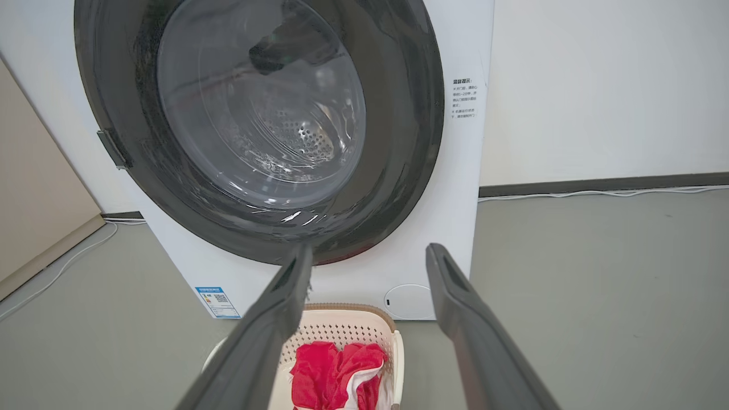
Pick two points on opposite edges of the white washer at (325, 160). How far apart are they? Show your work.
Physical size ~ 55.1 cm
Edges: (115, 160), (480, 160)
Size in pixels = 480 - 115 = 365 px
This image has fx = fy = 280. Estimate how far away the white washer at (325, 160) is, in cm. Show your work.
Distance = focal length * physical size / size in pixels = 280 * 55.1 / 365 = 42.3 cm
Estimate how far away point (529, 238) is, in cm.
86.4
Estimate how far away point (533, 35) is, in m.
0.779
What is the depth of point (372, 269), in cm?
54.6
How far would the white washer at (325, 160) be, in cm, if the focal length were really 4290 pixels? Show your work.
Distance = focal length * physical size / size in pixels = 4290 * 55.1 / 365 = 647.6 cm
